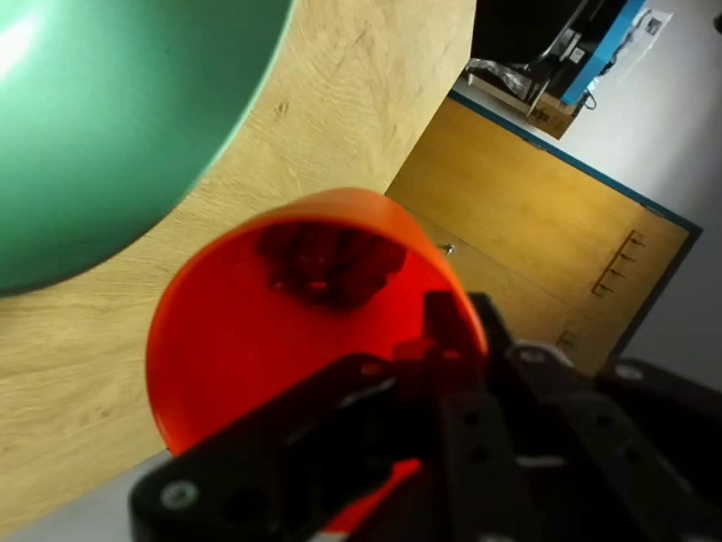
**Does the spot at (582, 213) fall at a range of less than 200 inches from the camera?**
yes

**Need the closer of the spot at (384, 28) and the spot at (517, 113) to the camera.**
Of the spot at (384, 28) and the spot at (517, 113), the camera is closer to the spot at (384, 28).

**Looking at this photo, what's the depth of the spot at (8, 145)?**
The spot at (8, 145) sits 7 inches from the camera.

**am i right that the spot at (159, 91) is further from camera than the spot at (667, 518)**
yes

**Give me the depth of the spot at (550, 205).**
From where the picture was taken, the spot at (550, 205) is about 138 inches away.

